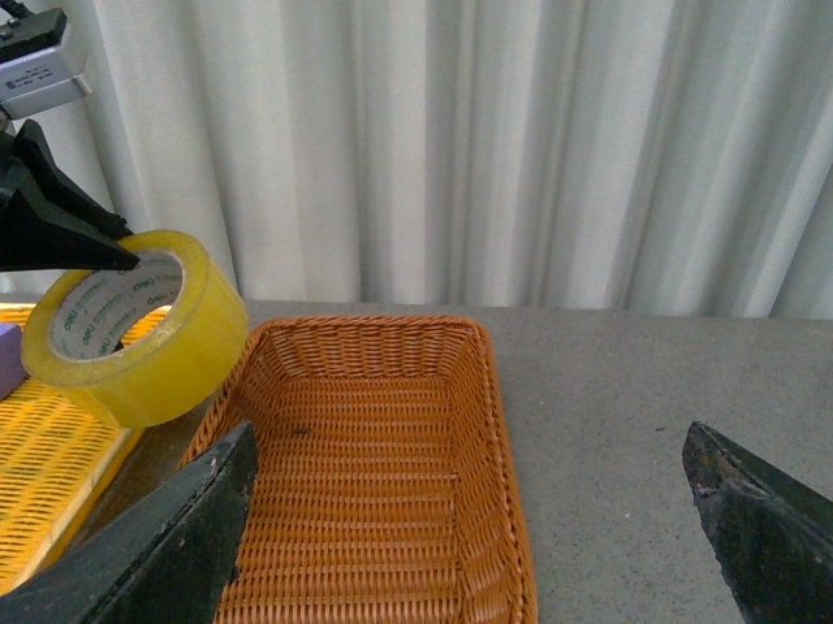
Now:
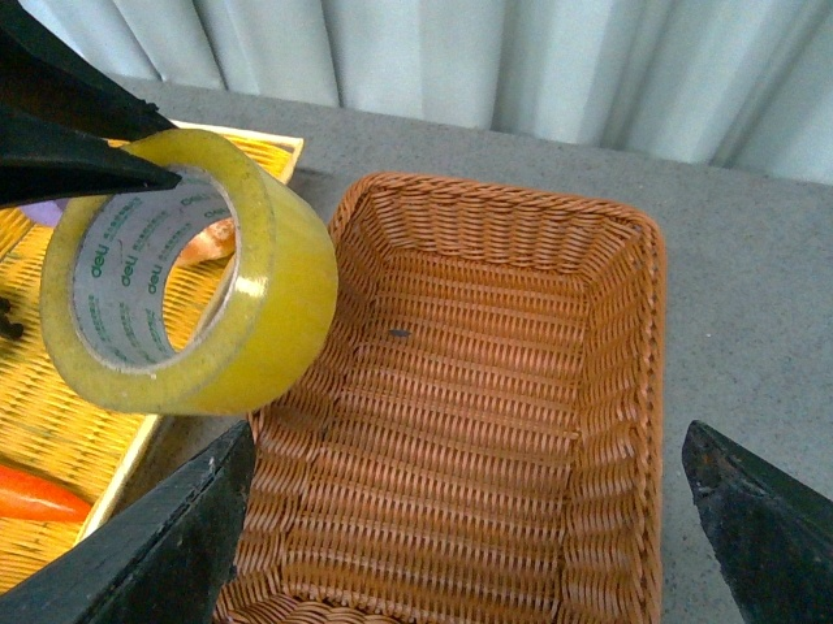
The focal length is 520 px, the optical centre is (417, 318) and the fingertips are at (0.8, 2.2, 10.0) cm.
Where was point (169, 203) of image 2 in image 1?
[124, 287]
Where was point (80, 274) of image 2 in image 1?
[57, 324]
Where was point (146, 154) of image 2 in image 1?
[119, 243]
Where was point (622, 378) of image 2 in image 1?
[478, 431]
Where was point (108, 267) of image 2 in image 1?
[75, 326]
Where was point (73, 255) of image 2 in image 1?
[53, 312]
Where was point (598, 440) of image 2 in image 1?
[469, 474]
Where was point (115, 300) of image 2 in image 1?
[77, 350]
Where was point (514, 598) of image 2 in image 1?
[424, 603]
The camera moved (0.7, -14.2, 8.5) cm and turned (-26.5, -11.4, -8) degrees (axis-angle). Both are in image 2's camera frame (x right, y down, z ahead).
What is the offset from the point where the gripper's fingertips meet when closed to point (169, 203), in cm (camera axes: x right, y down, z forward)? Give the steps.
Match in image 1: (124, 287)
Lens distortion: small
Corrected for the turn = (124, 287) rotated by (26.5, 11.4, 8) degrees = (239, -4)
Disparity in y = -4 - 203 = -207 px
Pixels from centre = -4 - 318 = -322 px
Depth = (focal length * move down - pixels from centre * move ahead) / disparity = (520 * (-14.2) - (-322) * 8.5) / (-207) = (-7384 - (-2737)) / (-207) = -4647 / (-207) = 22.4 cm
Right of the camera = (x - centre x) * depth / focal length = (169 - 417) * 22.4 / 520 = -10.7 cm
Down from the camera = (y - centre y) * depth / focal length = (203 - 318) * 22.4 / 520 = -5.0 cm
From the fingertips = (right, down, depth) - fingertips = (-10.7, -5.0, 22.4) - (0.8, 2.2, 10.0) = (-11.5, -7.2, 12.4) cm
Would the fingertips close on that exact spot? no
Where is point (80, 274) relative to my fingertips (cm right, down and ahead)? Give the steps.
Match in image 1: (57, 324)
Lens distortion: small
Corrected for the turn = (57, 324) rotated by (26.5, 11.4, 8) degrees = (180, 34)
Disparity in y = 34 - 274 = -240 px
Pixels from centre = 34 - 318 = -284 px
Depth = (focal length * move down - pixels from centre * move ahead) / disparity = (520 * (-14.2) - (-284) * 8.5) / (-240) = (-7384 - (-2414)) / (-240) = -4970 / (-240) = 20.7 cm
Right of the camera ≈ -13.6 cm
Down from the camera ≈ -1.7 cm
From the fingertips = (right, down, depth) - fingertips = (-13.6, -1.7, 20.7) - (0.8, 2.2, 10.0) = (-14.4, -3.9, 10.7) cm
Would the fingertips close on that exact spot? no
